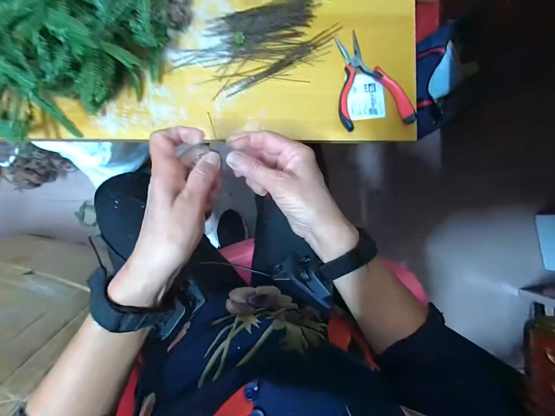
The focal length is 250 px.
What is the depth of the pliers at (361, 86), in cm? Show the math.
Edge pixels: (352, 31), (352, 131)
Actual size across the line of sight: about 12.8 cm
Size in the image = 131 - 31 = 100 px
Depth = focal length * actual size / size in the image = 250 * 12.8 / 100 = 32.0 cm
